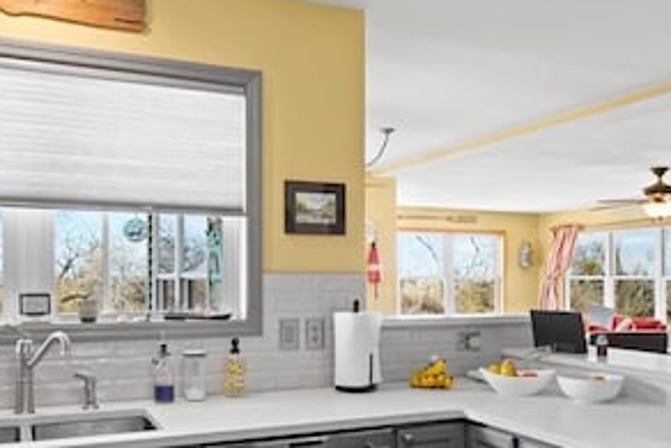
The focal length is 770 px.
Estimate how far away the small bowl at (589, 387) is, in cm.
271.9
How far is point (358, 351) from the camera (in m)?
2.945
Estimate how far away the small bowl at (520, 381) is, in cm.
287.5
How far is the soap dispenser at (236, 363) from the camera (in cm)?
290.2
